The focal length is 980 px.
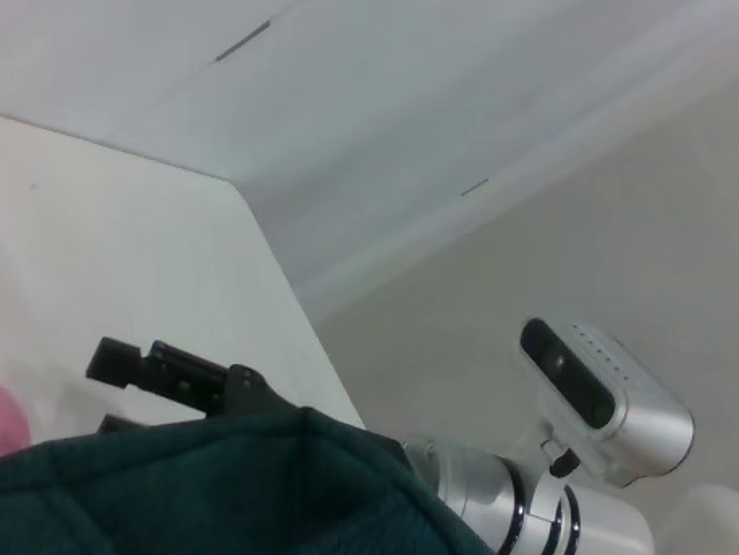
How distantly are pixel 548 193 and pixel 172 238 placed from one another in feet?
2.99

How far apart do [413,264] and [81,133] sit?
929mm

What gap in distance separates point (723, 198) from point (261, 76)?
980 millimetres

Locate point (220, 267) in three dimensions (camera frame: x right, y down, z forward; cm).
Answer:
(-11.5, -0.8, 75.5)

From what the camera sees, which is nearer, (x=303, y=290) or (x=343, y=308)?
(x=303, y=290)

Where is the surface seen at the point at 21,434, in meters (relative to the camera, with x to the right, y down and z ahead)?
(-0.138, 0.062, 0.385)

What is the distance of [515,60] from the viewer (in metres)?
0.90

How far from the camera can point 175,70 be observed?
2.041 ft

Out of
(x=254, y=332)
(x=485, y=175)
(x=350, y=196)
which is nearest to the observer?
(x=254, y=332)

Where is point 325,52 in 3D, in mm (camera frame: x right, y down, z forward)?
(-31, -158, 699)

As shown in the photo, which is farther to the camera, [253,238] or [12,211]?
[253,238]

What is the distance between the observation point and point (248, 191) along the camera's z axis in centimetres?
90.0

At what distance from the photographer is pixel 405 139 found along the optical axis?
965 millimetres

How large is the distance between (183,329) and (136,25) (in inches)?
7.73

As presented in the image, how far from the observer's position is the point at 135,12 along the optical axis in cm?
53.8

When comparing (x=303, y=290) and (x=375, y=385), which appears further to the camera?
(x=375, y=385)

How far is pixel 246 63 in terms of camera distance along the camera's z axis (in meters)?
0.66

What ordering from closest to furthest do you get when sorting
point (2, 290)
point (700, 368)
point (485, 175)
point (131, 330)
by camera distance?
point (2, 290) → point (131, 330) → point (485, 175) → point (700, 368)

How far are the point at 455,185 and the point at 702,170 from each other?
0.46m

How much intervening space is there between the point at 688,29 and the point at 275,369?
2.034ft

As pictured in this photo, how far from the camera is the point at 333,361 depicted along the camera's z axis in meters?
1.59

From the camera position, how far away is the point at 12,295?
48.9 cm

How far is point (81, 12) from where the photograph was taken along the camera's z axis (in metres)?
0.52
